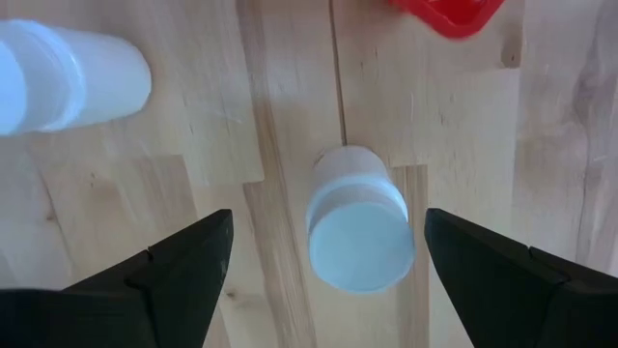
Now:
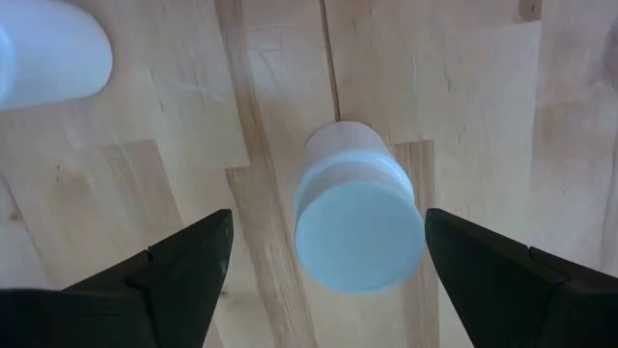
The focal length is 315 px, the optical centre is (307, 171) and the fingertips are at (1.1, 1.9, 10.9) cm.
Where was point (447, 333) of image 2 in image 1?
[437, 334]
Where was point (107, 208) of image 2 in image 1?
[134, 214]
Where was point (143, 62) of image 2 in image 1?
[177, 86]
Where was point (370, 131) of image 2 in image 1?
[372, 156]
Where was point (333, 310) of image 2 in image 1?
[333, 314]
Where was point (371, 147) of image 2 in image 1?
[373, 171]
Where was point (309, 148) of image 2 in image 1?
[319, 168]
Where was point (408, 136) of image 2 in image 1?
[405, 161]
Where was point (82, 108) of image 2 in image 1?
[122, 124]
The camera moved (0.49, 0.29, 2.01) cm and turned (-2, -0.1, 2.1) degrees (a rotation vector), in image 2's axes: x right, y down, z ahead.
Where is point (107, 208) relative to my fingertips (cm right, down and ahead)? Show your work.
Match in image 1: (134, 214)
Lens distortion: small
Corrected for the turn = (134, 214) rotated by (2, 0.1, -2.1) degrees = (137, 209)
Shift in x = 137 - 107 = 30 px
Pixels from centre = 137 - 307 = -170 px
Depth = (focal length * move right - pixels from centre * move ahead) / shift = (315 * 0.49 - (-170) * 2.01) / 30 = (154.35 - (-341.7)) / 30 = 496.05 / 30 = 16.5 cm
Right of the camera = (x - centre x) * depth / focal length = (107 - 307) * 16.5 / 315 = -10.5 cm
Down from the camera = (y - centre y) * depth / focal length = (208 - 171) * 16.5 / 315 = 1.9 cm
From the fingertips = (right, down, depth) - fingertips = (-10.5, 1.9, 16.5) - (1.1, 1.9, 10.9) = (-11.6, 0.0, 5.6) cm
Is that point where the fingertips would close? no
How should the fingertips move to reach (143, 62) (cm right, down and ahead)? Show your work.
Match in image 1: (177, 86)
Lens distortion: small
Corrected for the turn = (177, 86) rotated by (2, 0.1, -2.1) degrees = (173, 79)
Shift in x = 173 - 143 = 30 px
Pixels from centre = 173 - 307 = -134 px
Depth = (focal length * move right - pixels from centre * move ahead) / shift = (315 * 0.49 - (-134) * 2.01) / 30 = (154.35 - (-269.34)) / 30 = 423.69 / 30 = 14.1 cm
Right of the camera = (x - centre x) * depth / focal length = (143 - 307) * 14.1 / 315 = -7.3 cm
Down from the camera = (y - centre y) * depth / focal length = (62 - 171) * 14.1 / 315 = -4.9 cm
From the fingertips = (right, down, depth) - fingertips = (-7.3, -4.9, 14.1) - (1.1, 1.9, 10.9) = (-8.4, -6.8, 3.2) cm
Is that point where the fingertips would close? no
